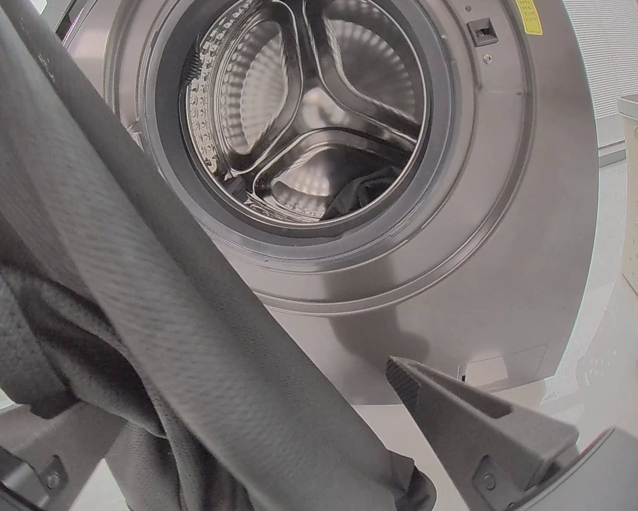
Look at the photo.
Q: Could you estimate how far pixel (390, 282) is from the camera, in millimetres? Use a full sentence.
A: From the lens, pixel (390, 282) is about 272 mm away.
Q: Work out how far pixel (296, 327) is from the camera's viewpoint. (in millimetres) Use a full sentence.
A: The range from the camera to pixel (296, 327) is 331 mm.
Q: Estimate depth: pixel (463, 369). (in millimetres) Use a full sentence.
A: The camera sees pixel (463, 369) at a depth of 316 mm.
